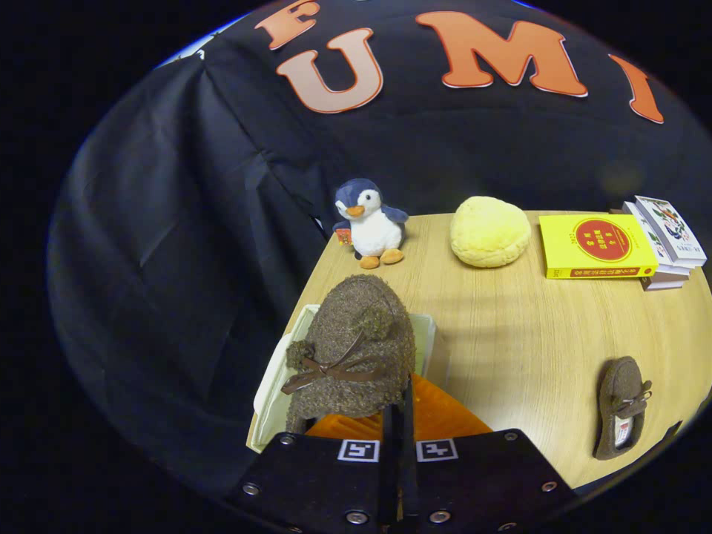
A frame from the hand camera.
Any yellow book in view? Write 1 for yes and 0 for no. 1
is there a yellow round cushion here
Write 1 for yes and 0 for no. 1
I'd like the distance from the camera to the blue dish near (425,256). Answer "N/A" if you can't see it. N/A
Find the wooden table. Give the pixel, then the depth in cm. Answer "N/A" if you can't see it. (533,341), 31.2 centimeters
